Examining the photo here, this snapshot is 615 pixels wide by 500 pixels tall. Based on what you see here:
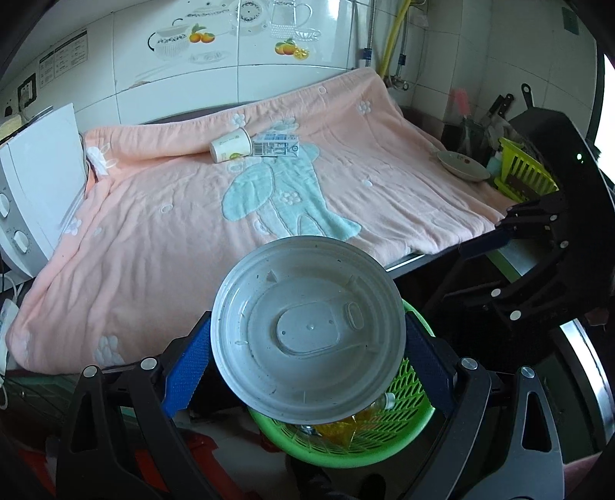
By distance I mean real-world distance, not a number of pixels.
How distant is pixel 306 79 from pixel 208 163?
0.367 metres

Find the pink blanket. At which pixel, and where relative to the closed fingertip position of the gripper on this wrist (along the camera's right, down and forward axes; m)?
(153,238), offset (-0.235, -0.050, 0.172)

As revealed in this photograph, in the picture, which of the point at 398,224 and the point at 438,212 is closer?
the point at 398,224

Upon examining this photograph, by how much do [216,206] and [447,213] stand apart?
42.8 centimetres

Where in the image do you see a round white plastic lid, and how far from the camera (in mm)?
(307, 330), 114 mm

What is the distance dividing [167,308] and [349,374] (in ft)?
0.697

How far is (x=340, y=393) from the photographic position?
3.71 inches

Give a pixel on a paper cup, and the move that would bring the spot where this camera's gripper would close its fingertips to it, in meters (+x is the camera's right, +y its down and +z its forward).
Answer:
(230,146), offset (-0.173, -0.257, 0.336)

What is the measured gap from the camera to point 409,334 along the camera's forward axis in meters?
0.100

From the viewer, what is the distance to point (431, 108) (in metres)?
0.676

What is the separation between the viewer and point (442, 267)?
56.9 cm

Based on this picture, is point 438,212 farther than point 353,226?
Yes

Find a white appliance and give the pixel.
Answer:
(23,215)

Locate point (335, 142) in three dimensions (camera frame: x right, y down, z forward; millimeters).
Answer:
(71, -294, 615)

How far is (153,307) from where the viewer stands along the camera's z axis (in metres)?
0.219

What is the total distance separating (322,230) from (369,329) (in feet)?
0.803

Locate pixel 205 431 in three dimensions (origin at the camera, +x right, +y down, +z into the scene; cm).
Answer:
(-39.3, 69.2, 63.2)

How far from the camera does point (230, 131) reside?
1.712 ft

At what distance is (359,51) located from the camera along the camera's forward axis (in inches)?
20.96

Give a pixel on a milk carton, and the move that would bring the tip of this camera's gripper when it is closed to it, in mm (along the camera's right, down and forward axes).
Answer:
[275, 146], offset (-79, -268, 377)

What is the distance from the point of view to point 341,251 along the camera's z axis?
12.8 cm

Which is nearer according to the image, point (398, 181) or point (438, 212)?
point (438, 212)

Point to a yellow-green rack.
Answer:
(526,172)
